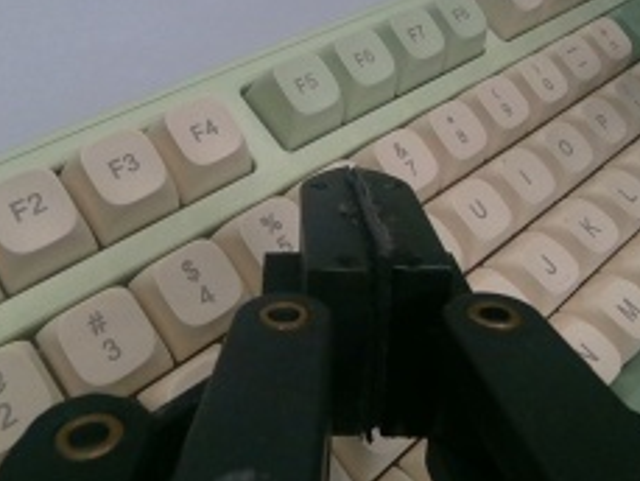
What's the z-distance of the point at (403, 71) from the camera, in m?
0.154 meters
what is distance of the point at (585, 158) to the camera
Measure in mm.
163 millimeters
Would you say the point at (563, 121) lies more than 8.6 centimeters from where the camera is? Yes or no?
yes
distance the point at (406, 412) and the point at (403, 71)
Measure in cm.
9.8 centimeters
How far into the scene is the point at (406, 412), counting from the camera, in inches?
3.3 inches
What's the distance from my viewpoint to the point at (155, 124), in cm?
12.1 centimeters
